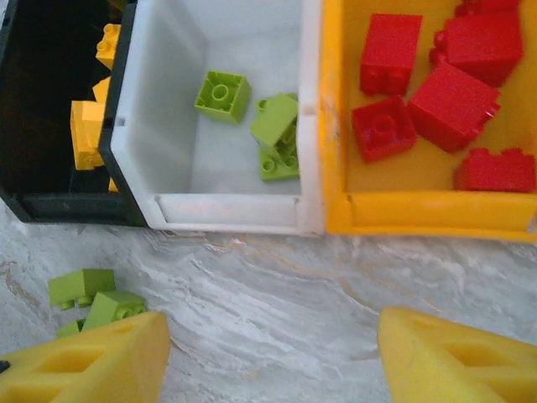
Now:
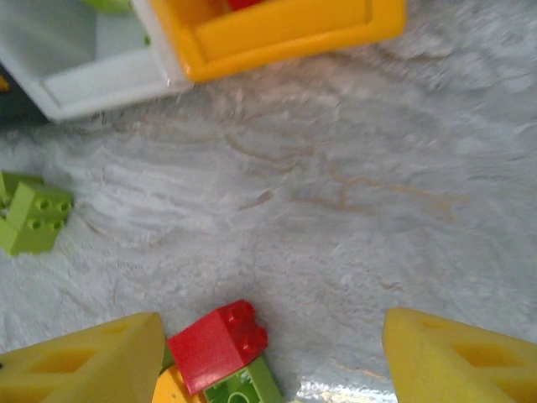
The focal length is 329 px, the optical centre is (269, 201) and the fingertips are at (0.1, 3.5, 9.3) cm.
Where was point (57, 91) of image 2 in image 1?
[170, 208]
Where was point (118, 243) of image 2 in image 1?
[202, 365]
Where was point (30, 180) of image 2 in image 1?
[105, 279]
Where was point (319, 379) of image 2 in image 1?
out of view
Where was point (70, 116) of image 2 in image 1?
[175, 229]
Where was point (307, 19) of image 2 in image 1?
[470, 215]
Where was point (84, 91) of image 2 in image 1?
[200, 214]
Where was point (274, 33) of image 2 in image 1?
[433, 218]
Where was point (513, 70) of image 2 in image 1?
out of view
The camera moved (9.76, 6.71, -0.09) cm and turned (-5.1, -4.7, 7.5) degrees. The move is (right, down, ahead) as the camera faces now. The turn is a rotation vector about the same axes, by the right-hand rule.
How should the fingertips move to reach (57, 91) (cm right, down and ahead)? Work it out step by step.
Same point in image 1: (170, 208)
Lens distortion: small
With the camera's turn undone = (170, 208) rotated by (5.1, 4.7, -7.5) degrees = (199, 190)
Parallax in x = 199 - 57 = 142 px
Pixels from centre = 199 - 269 = -70 px
Depth = (focal length * move right - pixels from centre * move ahead) / parallax = (329 * 9.76 - (-70) * (-0.09)) / 142 = (3211.04 - 6.3) / 142 = 3204.74 / 142 = 22.6 cm
Right of the camera: about -14.8 cm
Down from the camera: about -7.6 cm
Offset = (right, down, depth) - fingertips = (-14.8, -7.6, 22.6) - (0.1, 3.5, 9.3) = (-14.9, -11.1, 13.3) cm
Between the fingers? no
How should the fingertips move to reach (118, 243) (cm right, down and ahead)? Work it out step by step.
Same point in image 1: (202, 365)
Lens distortion: small
With the camera's turn undone = (202, 365) rotated by (5.1, 4.7, -7.5) degrees = (251, 334)
Parallax in x = 251 - 118 = 133 px
Pixels from centre = 251 - 269 = -18 px
Depth = (focal length * move right - pixels from centre * move ahead) / parallax = (329 * 9.76 - (-18) * (-0.09)) / 133 = (3211.04 - 1.62) / 133 = 3209.42 / 133 = 24.1 cm
Right of the camera: about -11.2 cm
Down from the camera: about 3.0 cm
Offset = (right, down, depth) - fingertips = (-11.2, 3.0, 24.1) - (0.1, 3.5, 9.3) = (-11.3, -0.5, 14.8) cm
Between the fingers? no
